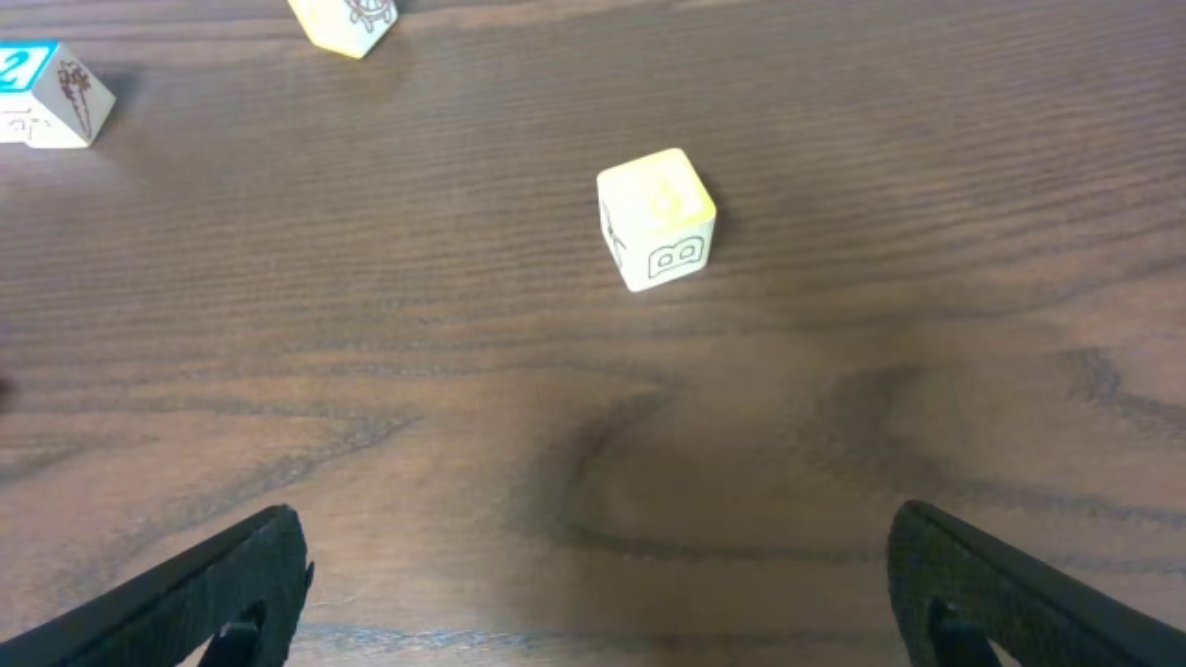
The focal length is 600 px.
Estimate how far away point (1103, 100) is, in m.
0.228
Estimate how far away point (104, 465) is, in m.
0.194
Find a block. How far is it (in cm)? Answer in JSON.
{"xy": [653, 195], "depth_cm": 18.8}
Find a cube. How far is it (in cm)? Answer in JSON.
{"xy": [353, 26], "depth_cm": 26.0}
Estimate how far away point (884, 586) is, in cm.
16.2
